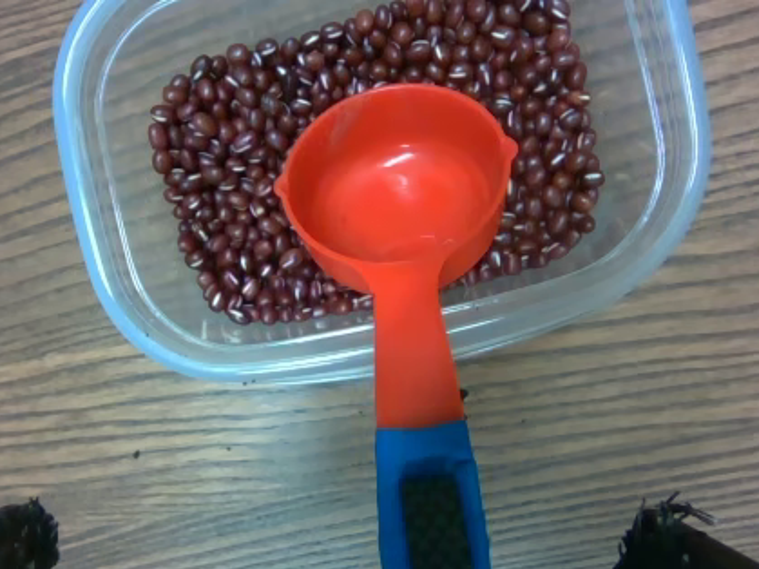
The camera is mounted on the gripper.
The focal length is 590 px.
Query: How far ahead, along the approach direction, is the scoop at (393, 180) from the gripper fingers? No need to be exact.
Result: 12 centimetres.
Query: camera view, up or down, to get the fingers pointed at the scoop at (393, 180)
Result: That's a move up.
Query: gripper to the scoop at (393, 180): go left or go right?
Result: Right!
